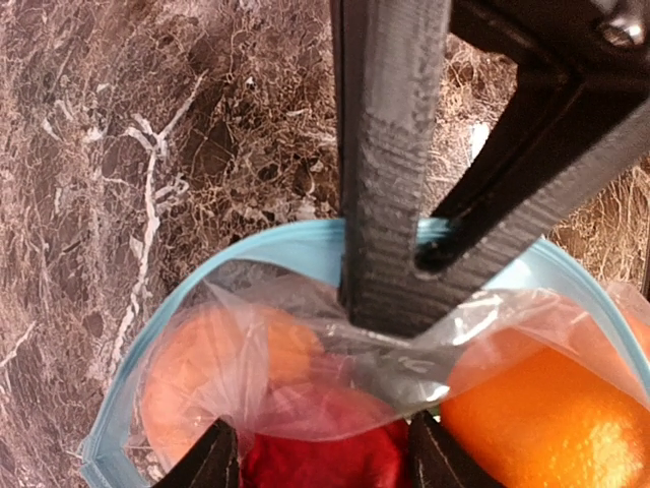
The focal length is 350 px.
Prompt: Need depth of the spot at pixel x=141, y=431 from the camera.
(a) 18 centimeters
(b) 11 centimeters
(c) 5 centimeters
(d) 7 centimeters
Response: (a)

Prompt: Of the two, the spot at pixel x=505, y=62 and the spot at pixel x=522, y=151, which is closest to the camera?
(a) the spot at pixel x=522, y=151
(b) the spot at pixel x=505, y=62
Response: (a)

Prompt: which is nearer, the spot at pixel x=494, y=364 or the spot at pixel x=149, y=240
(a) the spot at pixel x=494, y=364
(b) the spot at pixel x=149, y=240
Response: (a)

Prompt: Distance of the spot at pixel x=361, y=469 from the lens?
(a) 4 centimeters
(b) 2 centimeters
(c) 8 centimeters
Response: (c)

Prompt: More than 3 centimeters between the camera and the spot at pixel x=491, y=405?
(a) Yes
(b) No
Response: (a)

